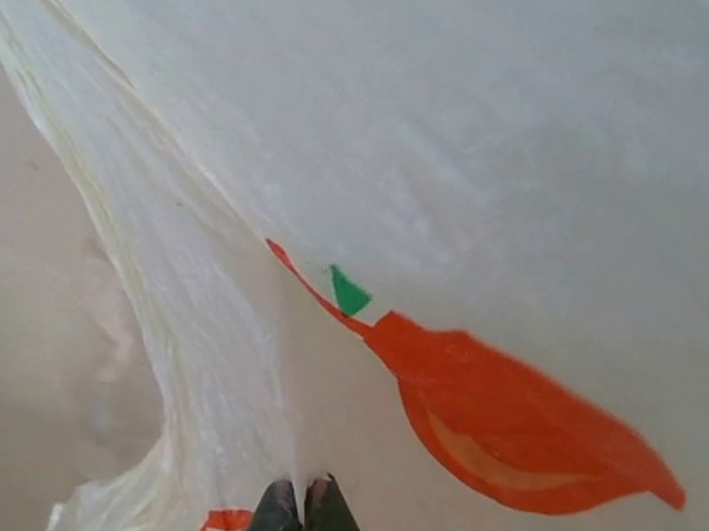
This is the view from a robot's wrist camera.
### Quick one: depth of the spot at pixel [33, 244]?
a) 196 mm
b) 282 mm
a)

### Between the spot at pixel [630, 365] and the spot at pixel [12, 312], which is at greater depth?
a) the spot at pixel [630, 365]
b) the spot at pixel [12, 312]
b)

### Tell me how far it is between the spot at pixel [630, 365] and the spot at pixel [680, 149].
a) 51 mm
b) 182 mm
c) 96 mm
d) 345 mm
a)

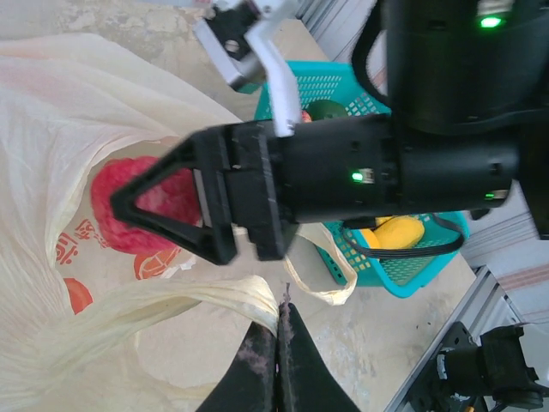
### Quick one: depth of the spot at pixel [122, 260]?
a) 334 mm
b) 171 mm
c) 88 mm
a)

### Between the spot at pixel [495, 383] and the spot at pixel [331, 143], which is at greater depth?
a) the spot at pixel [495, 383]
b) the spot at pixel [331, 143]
a)

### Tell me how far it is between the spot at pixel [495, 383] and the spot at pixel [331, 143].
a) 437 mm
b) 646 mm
a)

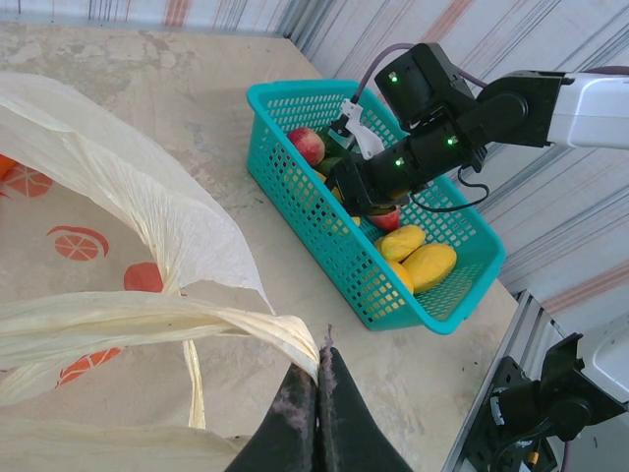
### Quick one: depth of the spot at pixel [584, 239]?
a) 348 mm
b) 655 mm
b)

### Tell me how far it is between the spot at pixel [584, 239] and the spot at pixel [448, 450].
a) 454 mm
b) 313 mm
a)

